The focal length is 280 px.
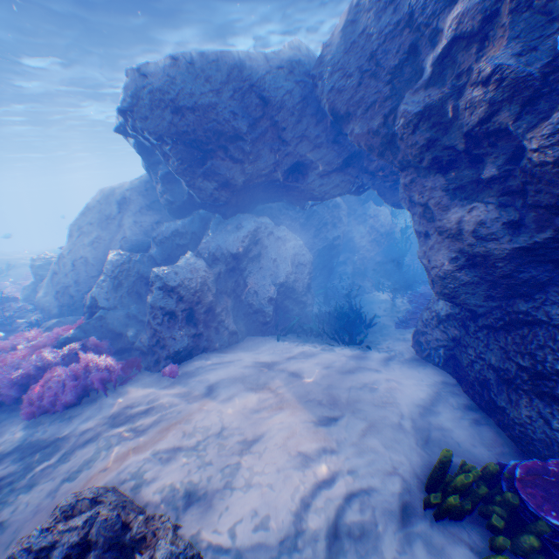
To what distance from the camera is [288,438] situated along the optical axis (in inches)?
162

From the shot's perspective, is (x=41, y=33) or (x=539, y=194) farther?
(x=41, y=33)

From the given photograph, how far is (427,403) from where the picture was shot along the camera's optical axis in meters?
5.00

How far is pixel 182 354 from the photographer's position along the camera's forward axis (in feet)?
22.4

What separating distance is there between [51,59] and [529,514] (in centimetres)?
2211

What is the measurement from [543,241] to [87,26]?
17.2 meters

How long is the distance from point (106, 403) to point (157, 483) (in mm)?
2610

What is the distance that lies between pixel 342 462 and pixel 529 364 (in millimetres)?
3165

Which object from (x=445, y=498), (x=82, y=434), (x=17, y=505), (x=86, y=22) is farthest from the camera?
(x=86, y=22)

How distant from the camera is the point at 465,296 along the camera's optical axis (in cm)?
522

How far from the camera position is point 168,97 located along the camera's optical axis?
636 centimetres

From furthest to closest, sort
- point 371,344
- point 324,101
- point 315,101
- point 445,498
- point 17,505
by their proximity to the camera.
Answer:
1. point 371,344
2. point 315,101
3. point 324,101
4. point 17,505
5. point 445,498

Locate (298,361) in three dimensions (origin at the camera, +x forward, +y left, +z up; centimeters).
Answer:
(645, -43, -188)

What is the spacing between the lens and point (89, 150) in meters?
36.0

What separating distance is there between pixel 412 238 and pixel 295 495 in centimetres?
1688

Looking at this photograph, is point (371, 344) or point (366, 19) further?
point (371, 344)

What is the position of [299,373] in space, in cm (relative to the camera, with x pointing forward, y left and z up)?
(577, -41, -194)

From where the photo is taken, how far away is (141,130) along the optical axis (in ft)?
22.9

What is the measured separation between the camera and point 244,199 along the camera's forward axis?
865cm

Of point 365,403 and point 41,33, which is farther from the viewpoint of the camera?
point 41,33

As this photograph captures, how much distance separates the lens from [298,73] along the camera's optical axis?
6.80 metres

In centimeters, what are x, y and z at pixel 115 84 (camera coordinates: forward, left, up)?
(1744, 1022, 1218)

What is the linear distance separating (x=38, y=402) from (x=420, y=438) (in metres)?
6.71
